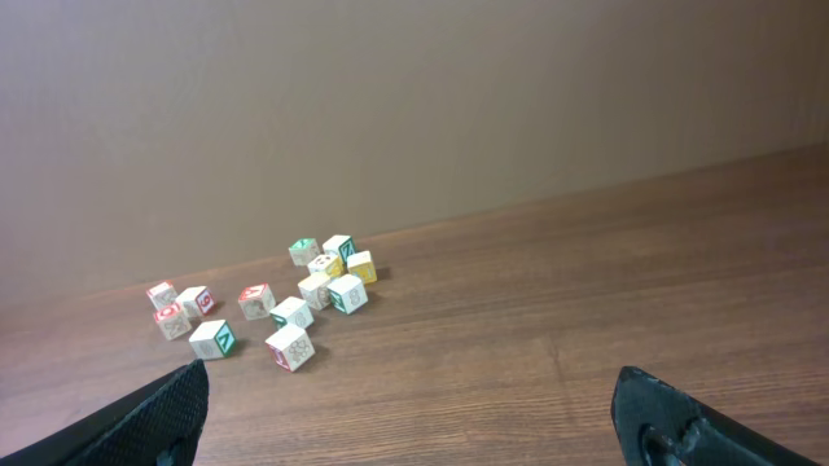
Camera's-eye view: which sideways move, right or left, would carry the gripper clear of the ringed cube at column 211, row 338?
Right
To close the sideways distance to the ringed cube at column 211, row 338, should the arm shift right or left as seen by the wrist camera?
Left
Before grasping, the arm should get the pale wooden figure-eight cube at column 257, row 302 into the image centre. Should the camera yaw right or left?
Left
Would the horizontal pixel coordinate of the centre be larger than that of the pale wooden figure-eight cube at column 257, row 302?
Yes
